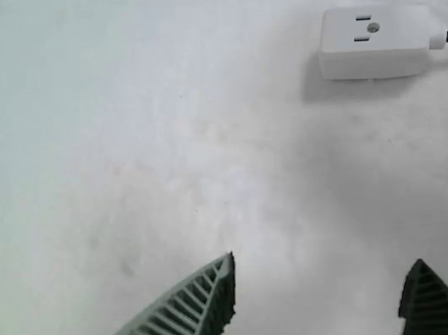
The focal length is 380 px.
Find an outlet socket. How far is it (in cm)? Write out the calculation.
Pixel: (375, 41)
Opposite edges: (320, 43), (446, 40)
Apparent size = sqrt((446 - 320)^2 + (43 - 40)^2) = 126 px
Physical size ≈ 5.6 cm
Distance = focal length * physical size / apparent size = 380 * 5.6 / 126 = 16.9 cm
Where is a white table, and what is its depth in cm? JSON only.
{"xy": [112, 120], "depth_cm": 23.7}
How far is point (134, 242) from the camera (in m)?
0.202
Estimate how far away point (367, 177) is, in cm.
17.6
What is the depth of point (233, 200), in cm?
19.3
